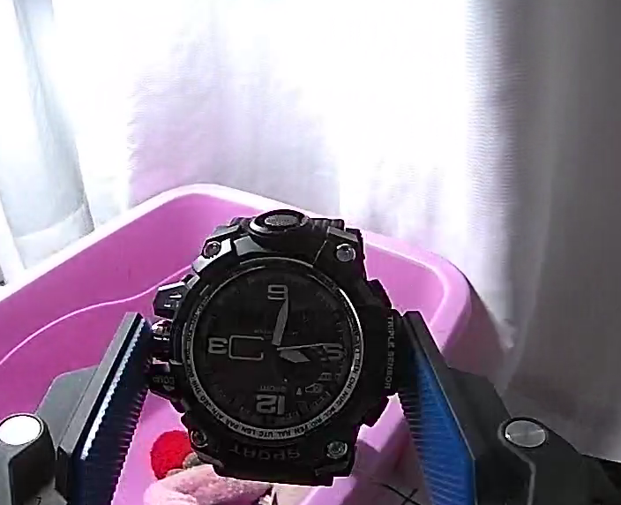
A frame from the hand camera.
Q: What distance is the chunky black sport watch near 273,345 from the camera at? Tell me briefly.
A: Close to 11.2 centimetres.
Q: How far is pixel 357,14 from me, looking through this camera? Tell me briefly.
A: Roughly 29.1 centimetres from the viewpoint.
Q: Which is the more distant of pixel 612,415 and pixel 542,79? Tell me briefly.
A: It's pixel 612,415.
Q: From the chunky black sport watch near 273,345, how far is pixel 612,415? Tell me briefly.
A: Looks like 33.4 centimetres.
Q: Is pixel 109,199 further back in the scene than pixel 16,362? True or false?
A: true
Q: Estimate the true distance between pixel 48,278 and pixel 261,103. Tell me briefly.
A: ~20.6 centimetres
Q: At what distance from the camera does pixel 48,278 appear? Tell me briefly.
A: About 33.7 centimetres.
